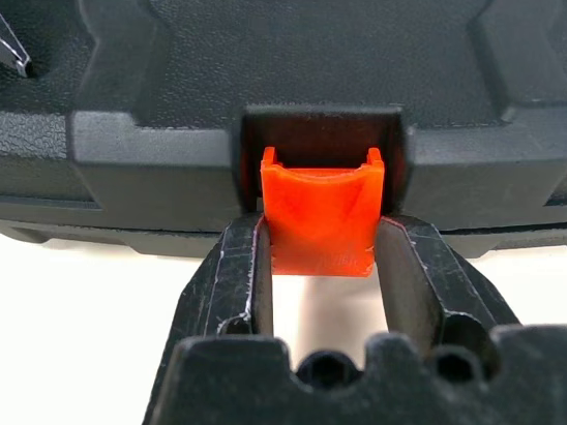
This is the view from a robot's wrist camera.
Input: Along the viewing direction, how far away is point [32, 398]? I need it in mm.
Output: 121 millimetres
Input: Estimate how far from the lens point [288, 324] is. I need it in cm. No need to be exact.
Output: 13 centimetres
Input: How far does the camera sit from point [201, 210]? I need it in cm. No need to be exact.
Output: 10 centimetres
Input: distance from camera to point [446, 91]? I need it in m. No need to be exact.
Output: 0.09 metres
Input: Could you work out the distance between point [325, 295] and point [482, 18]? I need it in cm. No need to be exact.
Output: 9 centimetres
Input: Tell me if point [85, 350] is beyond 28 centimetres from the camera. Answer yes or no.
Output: No
